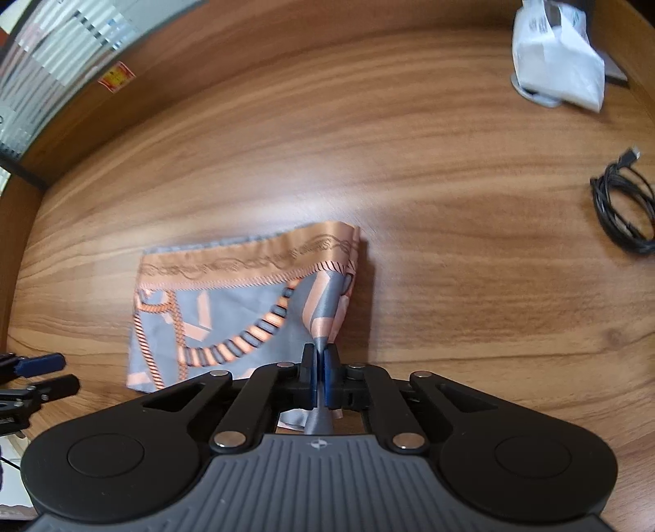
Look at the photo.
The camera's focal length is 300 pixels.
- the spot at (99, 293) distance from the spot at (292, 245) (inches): 11
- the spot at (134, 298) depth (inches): 11
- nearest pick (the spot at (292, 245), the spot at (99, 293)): spot at (292, 245)
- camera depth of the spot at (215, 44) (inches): 12
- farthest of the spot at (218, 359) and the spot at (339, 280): spot at (218, 359)
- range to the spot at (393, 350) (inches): 7
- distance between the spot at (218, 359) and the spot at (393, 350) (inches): 5
